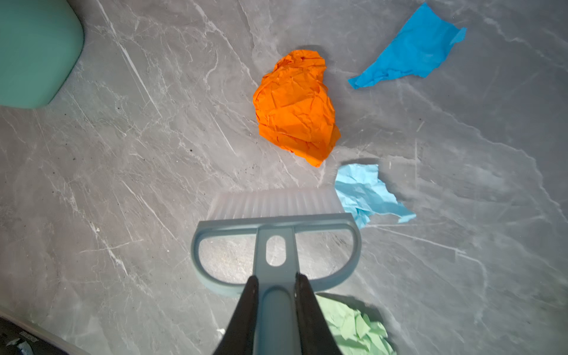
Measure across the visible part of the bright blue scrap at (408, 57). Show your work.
Real span ≈ 4.9 cm
Opposite edges: (392, 41), (427, 75)
Apparent span = √((427 − 392)² + (75 − 41)²) = 49 px
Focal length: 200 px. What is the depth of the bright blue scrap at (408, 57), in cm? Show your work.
Depth = focal length × real span ÷ apparent span = 200 × 4.9 ÷ 49 = 20.0 cm
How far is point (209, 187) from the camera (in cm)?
27.0
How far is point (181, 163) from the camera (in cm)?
28.0
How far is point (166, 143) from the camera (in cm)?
28.6
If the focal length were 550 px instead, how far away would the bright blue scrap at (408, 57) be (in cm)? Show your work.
Depth = focal length × real span ÷ apparent span = 550 × 4.9 ÷ 49 = 55.0 cm
